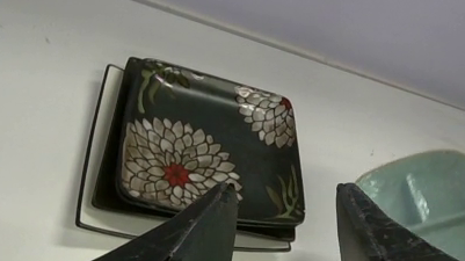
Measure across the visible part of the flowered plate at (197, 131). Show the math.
True size ≈ 19.3 cm
Edge pixels: (120, 129), (298, 158)
Size in pixels = √((298 - 120)² + (158 - 129)²) = 180 px
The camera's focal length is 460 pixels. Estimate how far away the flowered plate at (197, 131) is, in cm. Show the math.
Distance from the camera = focal length · true size / size in pixels = 460 · 19.3 / 180 = 49.3 cm
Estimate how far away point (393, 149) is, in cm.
73.1
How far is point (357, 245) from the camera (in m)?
0.099
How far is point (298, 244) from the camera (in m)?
0.508
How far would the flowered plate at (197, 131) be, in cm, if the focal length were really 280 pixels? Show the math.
Distance from the camera = focal length · true size / size in pixels = 280 · 19.3 / 180 = 30.0 cm
